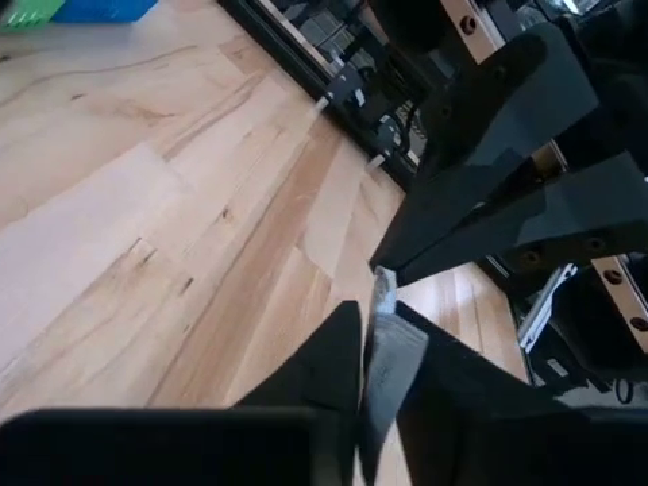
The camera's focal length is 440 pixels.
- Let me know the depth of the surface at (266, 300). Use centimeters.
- ~29.5 cm
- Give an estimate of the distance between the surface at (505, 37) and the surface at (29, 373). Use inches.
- ~8.5 in
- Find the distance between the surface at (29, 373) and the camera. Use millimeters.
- ~173 mm
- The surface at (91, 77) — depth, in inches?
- ~11.8 in
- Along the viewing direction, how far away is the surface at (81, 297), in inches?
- ~8.1 in
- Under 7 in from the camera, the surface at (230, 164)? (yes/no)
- No
